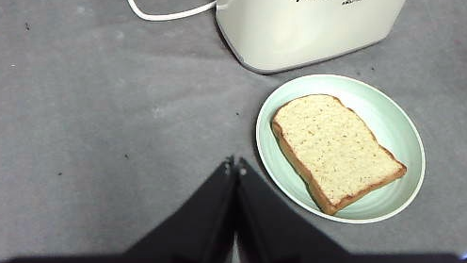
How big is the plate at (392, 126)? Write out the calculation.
Actual span ≈ 19.5 cm
Edges: (261, 109), (419, 188)
Span in the image = √((419 - 261)² + (188 - 109)²) = 177 px
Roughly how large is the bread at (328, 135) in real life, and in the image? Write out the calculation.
Actual span ≈ 13.7 cm
Edges: (303, 97), (366, 193)
Span in the image = √((366 - 303)² + (193 - 97)²) = 115 px
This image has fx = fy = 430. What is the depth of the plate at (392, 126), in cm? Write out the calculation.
Distance from the camera = focal length × actual span / span in the image = 430 × 19.5 / 177 = 47.4 cm
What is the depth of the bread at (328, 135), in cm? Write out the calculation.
Distance from the camera = focal length × actual span / span in the image = 430 × 13.7 / 115 = 51.2 cm
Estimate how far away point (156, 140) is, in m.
0.52
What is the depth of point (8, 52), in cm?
57.8
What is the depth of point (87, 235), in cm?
44.1
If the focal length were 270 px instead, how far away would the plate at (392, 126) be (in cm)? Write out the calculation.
Distance from the camera = focal length × actual span / span in the image = 270 × 19.5 / 177 = 29.7 cm
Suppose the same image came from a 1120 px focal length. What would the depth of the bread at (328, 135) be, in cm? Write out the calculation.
Distance from the camera = focal length × actual span / span in the image = 1120 × 13.7 / 115 = 133.4 cm
